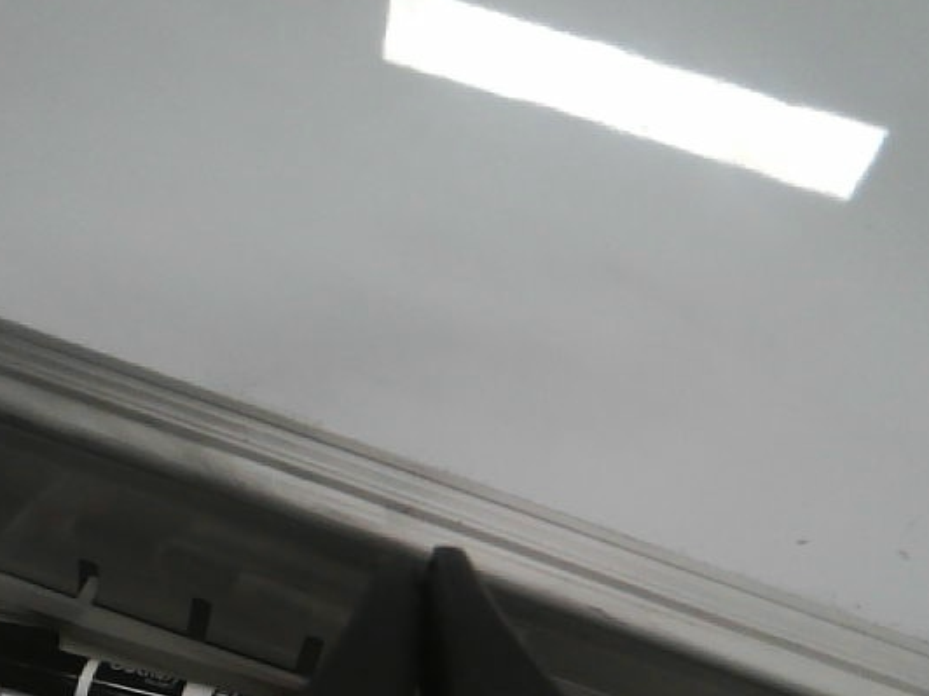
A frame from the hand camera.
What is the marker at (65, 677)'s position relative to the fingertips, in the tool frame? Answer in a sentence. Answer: Using the gripper's own axes, the move from the fingertips to the marker at (65, 677) is 11.8 cm to the left, 11.7 cm down and 13.3 cm forward.
